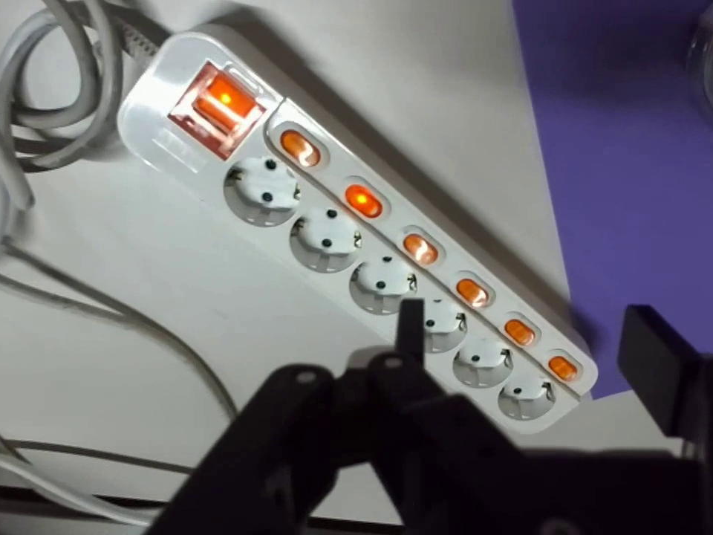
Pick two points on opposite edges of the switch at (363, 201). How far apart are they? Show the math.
Actual size ≈ 2.2 cm
Opposite edges: (348, 186), (378, 216)
Apparent size = sqrt((378 - 348)^2 + (216 - 186)^2) = 42 px
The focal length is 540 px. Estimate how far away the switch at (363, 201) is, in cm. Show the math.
Distance = focal length * actual size / apparent size = 540 * 2.2 / 42 = 28.3 cm
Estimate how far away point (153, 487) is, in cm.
43.8
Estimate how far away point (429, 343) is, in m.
0.347
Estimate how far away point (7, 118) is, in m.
0.284
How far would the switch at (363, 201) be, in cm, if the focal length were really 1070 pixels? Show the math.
Distance = focal length * actual size / apparent size = 1070 * 2.2 / 42 = 56.0 cm
